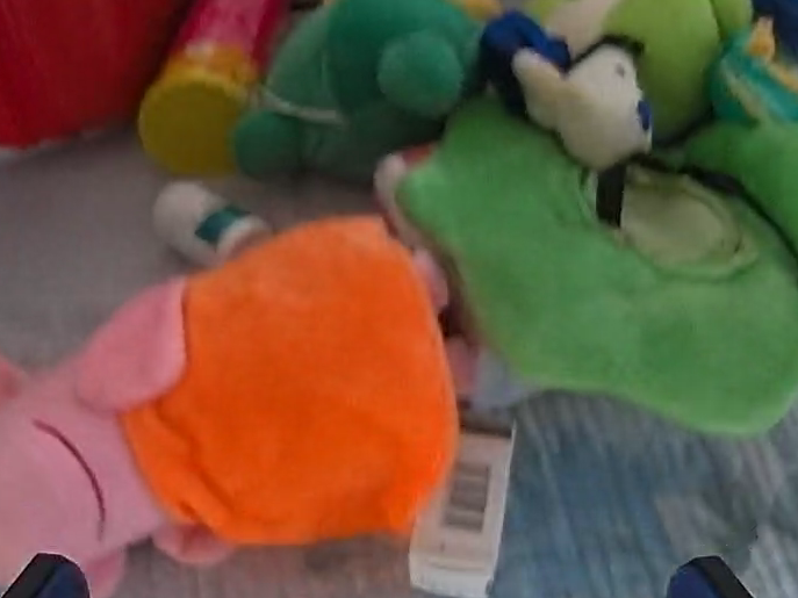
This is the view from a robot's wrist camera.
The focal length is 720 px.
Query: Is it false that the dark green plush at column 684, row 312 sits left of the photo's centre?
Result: yes
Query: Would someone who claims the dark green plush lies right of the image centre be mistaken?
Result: no
